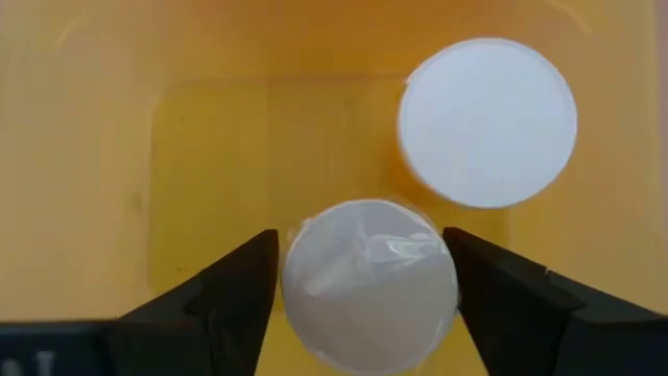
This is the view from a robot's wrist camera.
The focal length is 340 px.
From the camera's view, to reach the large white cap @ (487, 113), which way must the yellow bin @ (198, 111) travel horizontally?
right

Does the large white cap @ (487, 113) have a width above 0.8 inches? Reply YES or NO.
YES

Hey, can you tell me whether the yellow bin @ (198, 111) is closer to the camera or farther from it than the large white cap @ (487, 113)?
farther

